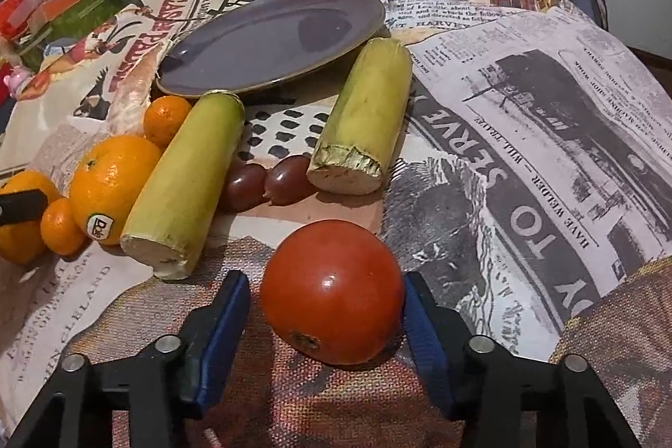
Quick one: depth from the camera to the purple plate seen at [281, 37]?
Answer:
26.6 cm, roughly.
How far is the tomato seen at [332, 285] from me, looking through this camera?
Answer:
Approximately 9.6 cm.
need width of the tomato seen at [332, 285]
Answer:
Just about 4.8 cm.
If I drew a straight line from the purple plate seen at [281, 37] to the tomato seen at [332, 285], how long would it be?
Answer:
Estimated: 23.9 cm.
